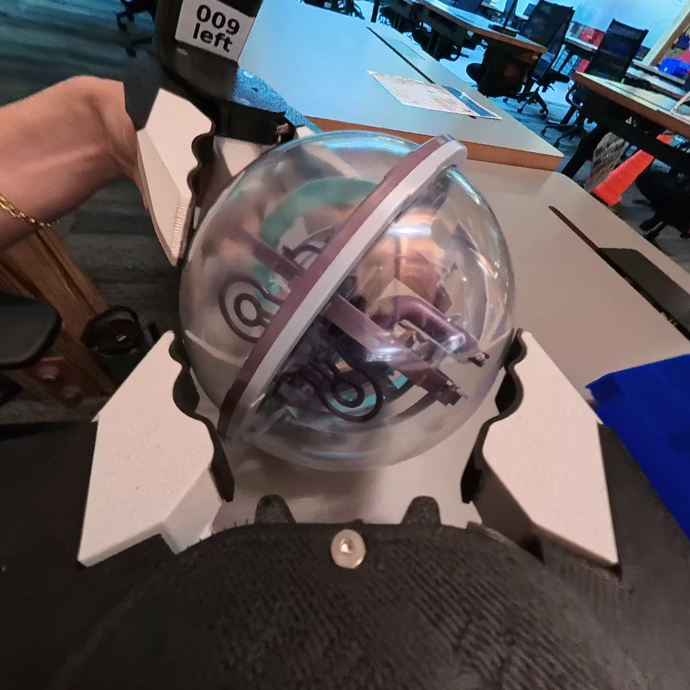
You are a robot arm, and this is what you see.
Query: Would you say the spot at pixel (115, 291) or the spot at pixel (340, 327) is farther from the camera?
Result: the spot at pixel (115, 291)
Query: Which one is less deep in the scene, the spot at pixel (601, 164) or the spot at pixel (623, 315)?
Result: the spot at pixel (623, 315)
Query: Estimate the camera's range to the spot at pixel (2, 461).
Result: 22.7 cm
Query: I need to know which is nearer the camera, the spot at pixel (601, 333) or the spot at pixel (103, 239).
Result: the spot at pixel (601, 333)
